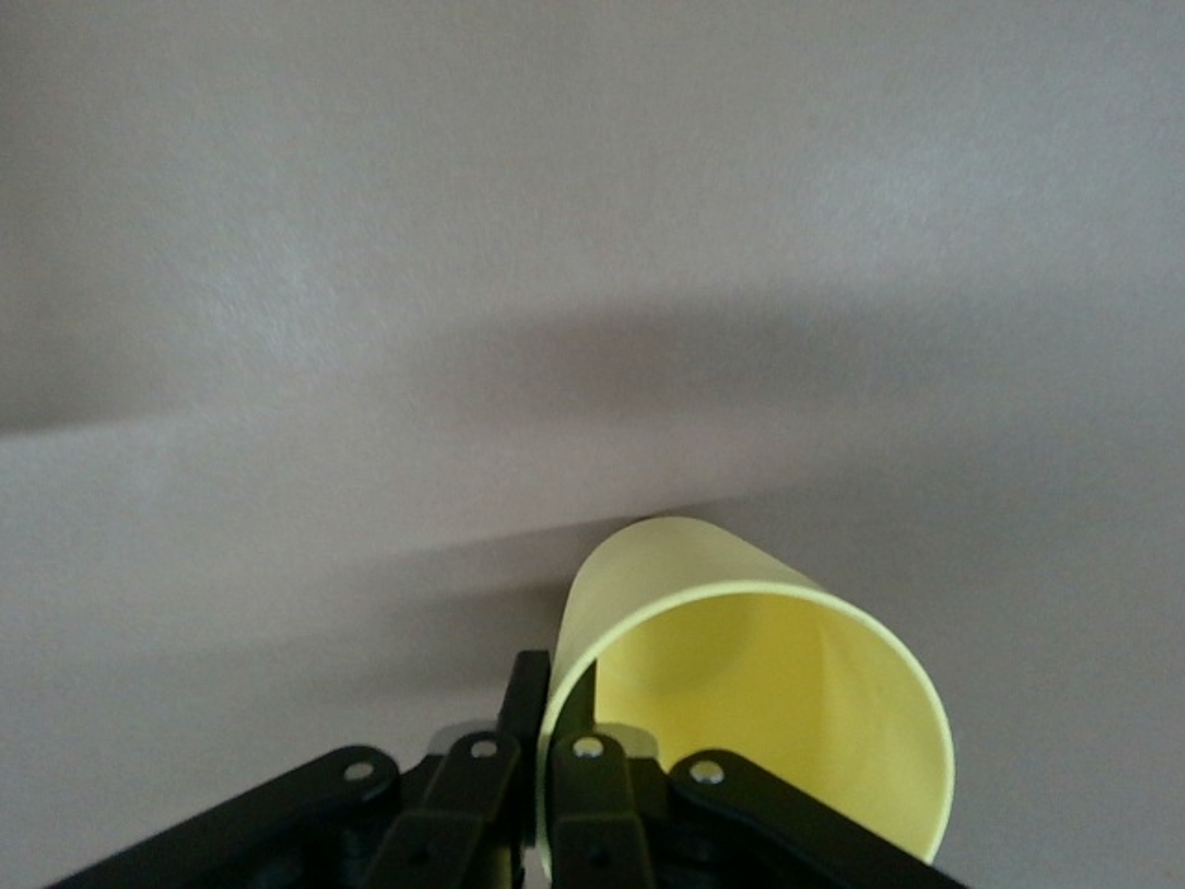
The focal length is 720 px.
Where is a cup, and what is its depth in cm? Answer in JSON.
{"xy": [717, 649], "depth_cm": 21.4}
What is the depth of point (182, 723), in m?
0.20
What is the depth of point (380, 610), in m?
0.20
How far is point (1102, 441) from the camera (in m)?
0.22
